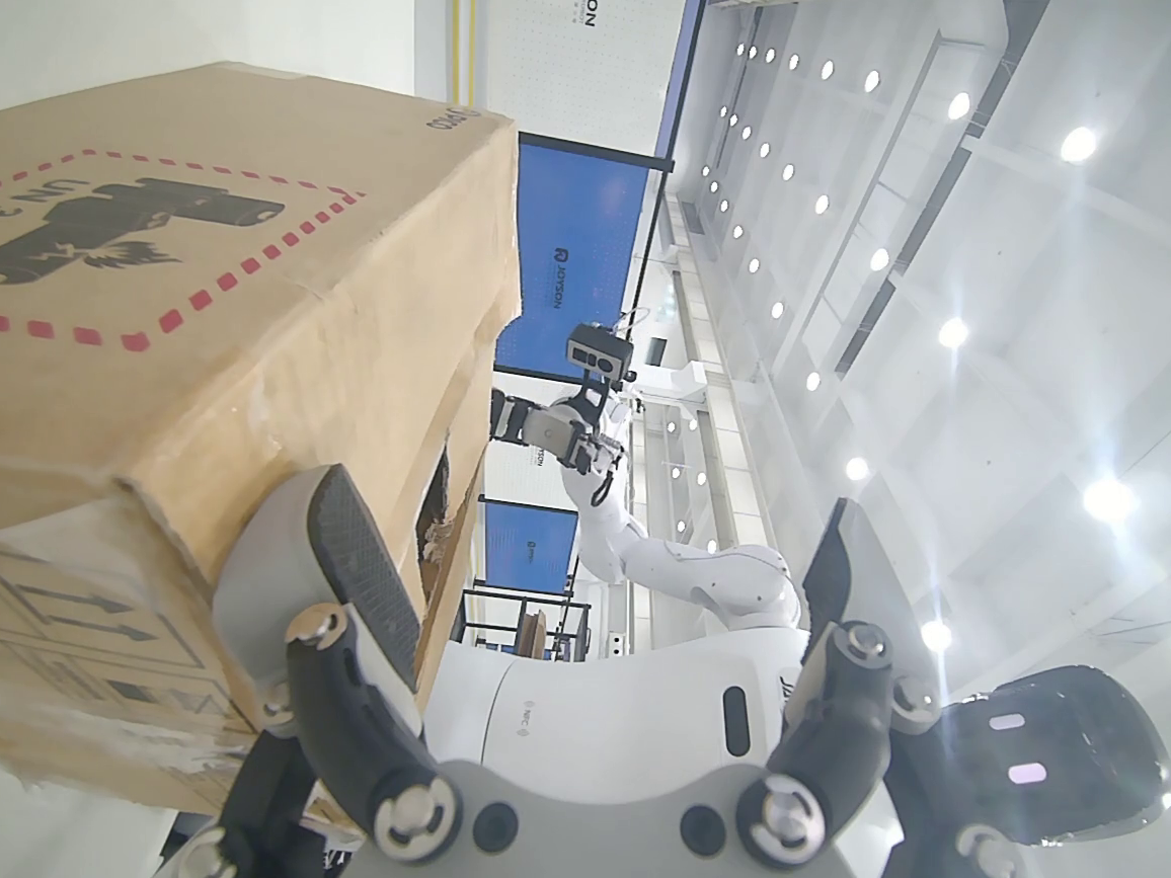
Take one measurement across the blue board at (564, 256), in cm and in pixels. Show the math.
Actual size: about 143.4 cm
Edge pixels: (541, 373), (585, 156)
Apparent size = sqrt((585 - 541)^2 + (373 - 156)^2) = 221 px
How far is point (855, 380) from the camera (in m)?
5.361
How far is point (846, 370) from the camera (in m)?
5.510
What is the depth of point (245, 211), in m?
0.117
